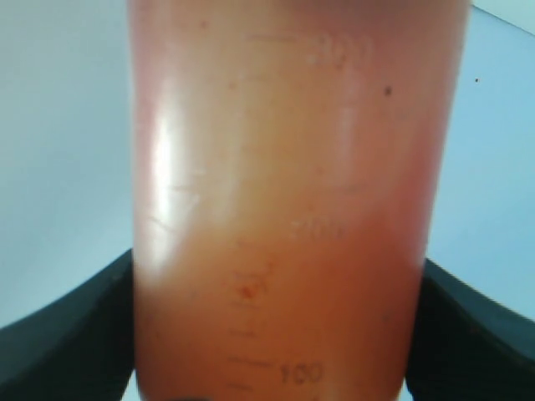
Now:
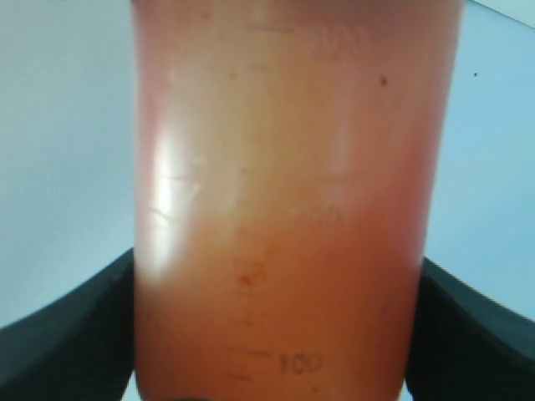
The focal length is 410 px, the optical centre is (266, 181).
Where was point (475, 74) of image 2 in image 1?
[476, 80]
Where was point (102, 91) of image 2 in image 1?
[102, 88]
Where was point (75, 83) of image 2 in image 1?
[76, 79]
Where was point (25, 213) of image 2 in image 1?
[22, 209]
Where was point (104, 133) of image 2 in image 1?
[103, 130]
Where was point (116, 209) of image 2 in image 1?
[114, 207]
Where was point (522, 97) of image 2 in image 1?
[523, 104]
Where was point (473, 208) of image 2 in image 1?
[471, 214]
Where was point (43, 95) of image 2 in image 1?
[42, 91]
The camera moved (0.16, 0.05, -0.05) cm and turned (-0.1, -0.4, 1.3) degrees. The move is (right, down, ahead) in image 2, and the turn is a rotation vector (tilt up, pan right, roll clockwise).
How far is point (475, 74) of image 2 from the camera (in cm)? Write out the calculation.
In image 1: (476, 80)
Lens distortion: small
With the camera's turn undone = (476, 80) rotated by (0.1, 0.4, -1.3) degrees = (477, 74)
Disparity in x = 477 - 475 = 2 px, too small to triangulate
Estimated depth ≈ 34.3 cm
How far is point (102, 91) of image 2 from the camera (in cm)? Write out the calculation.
In image 1: (102, 88)
Lens distortion: small
With the camera's turn undone = (102, 88) rotated by (0.1, 0.4, -1.3) degrees = (103, 91)
Disparity in x = 103 - 102 = 1 px, too small to triangulate
Estimated depth ≈ 39.2 cm
